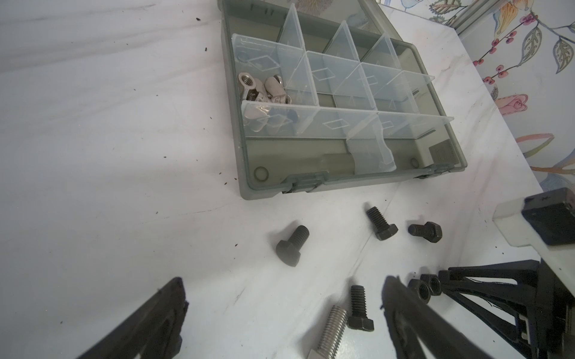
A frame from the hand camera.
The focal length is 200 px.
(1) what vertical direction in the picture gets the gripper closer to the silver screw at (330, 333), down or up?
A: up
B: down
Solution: B
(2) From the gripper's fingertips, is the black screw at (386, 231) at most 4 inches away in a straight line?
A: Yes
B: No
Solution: B
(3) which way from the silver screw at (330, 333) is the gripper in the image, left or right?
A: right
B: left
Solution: B
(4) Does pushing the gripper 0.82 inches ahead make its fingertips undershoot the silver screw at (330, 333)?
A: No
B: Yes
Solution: B
